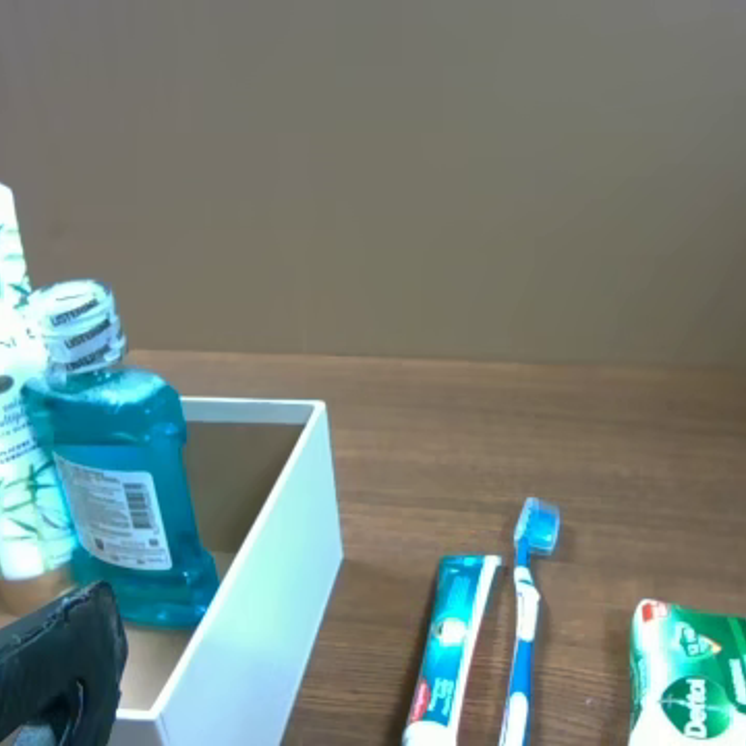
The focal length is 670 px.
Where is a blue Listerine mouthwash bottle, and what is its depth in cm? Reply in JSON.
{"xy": [102, 405], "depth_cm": 28.2}
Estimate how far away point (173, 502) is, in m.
0.312
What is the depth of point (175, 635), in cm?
33.4
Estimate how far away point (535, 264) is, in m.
0.590
